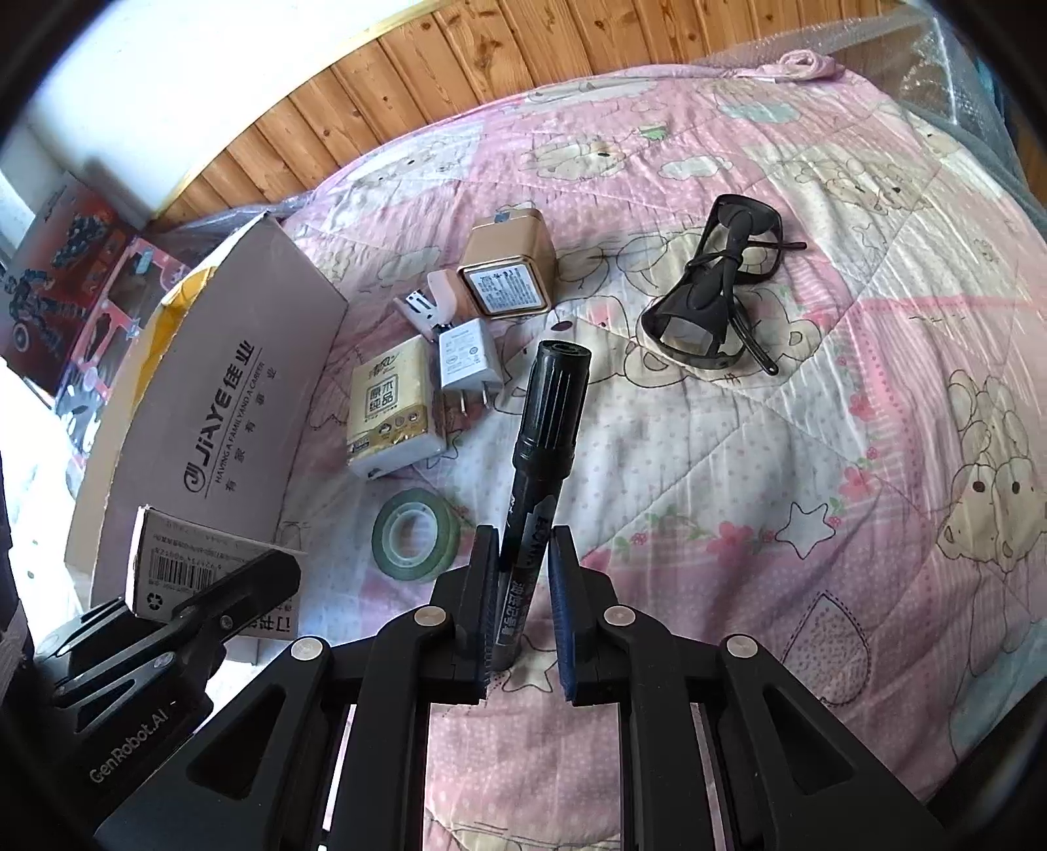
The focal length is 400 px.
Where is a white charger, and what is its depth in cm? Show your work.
Pixel: (470, 364)
Opposite edges: (440, 374), (498, 357)
Span in pixels = √((498 − 440)² + (374 − 357)²) = 60 px
Real span ≈ 3.3 cm
Distance = focal length × real span ÷ span in pixels = 400 × 3.3 ÷ 60 = 22.0 cm
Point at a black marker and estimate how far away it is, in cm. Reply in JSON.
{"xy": [543, 456], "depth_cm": 10.3}
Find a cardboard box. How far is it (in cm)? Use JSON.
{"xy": [201, 423], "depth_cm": 18.9}
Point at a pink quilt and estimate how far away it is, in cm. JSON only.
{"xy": [849, 509], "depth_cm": 12.8}
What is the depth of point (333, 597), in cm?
19.8
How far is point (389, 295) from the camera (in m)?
0.31
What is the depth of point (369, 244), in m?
0.38
